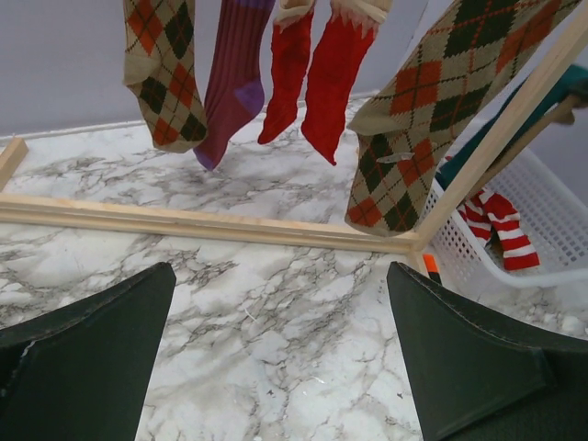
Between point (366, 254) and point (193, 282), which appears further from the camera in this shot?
point (366, 254)

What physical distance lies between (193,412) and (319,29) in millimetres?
679

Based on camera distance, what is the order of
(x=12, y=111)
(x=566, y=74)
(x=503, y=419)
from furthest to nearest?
(x=12, y=111), (x=566, y=74), (x=503, y=419)

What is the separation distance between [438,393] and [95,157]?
597 millimetres

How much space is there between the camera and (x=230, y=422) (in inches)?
14.29

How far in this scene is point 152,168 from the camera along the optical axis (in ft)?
1.856

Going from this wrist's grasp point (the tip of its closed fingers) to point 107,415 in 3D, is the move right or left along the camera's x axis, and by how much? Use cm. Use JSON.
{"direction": "left", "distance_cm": 4.5}

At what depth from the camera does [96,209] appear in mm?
446

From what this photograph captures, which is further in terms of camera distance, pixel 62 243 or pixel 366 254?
pixel 366 254

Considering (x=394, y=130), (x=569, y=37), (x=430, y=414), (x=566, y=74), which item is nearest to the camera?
(x=430, y=414)

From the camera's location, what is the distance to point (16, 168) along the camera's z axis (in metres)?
0.505

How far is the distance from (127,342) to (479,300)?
54.4 centimetres

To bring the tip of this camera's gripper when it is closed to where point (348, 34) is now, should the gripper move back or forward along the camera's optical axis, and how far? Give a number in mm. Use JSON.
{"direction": "forward", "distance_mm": 173}

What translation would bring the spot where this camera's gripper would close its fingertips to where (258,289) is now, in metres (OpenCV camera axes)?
(-0.043, 0.065, 0.319)

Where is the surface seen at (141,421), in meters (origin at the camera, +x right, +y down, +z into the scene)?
(-0.151, 0.191, 0.347)

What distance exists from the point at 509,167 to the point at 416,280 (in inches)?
26.66

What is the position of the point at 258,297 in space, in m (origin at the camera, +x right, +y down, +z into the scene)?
(-0.049, 0.092, 0.461)

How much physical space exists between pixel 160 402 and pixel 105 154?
1.284ft

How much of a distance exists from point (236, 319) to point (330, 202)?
26.0 centimetres

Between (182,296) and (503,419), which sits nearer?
(503,419)

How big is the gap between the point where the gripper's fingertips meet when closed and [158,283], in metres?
0.048

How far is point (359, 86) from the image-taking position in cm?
88.0

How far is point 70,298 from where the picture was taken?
40.8 cm

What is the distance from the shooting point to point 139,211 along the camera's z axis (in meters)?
0.457

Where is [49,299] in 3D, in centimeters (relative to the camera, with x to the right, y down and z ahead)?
(-28.0, 8.4, 40.2)

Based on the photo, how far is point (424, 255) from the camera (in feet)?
1.811

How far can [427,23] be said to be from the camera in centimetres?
80.1
